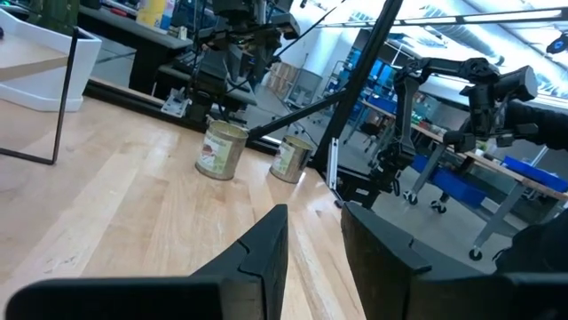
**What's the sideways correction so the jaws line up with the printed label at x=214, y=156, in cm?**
Left by 14.1 centimetres

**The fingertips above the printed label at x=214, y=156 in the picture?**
No

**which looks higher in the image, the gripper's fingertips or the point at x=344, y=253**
The gripper's fingertips

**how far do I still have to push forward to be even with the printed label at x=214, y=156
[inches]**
15.4 inches

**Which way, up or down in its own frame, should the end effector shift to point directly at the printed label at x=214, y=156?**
Down

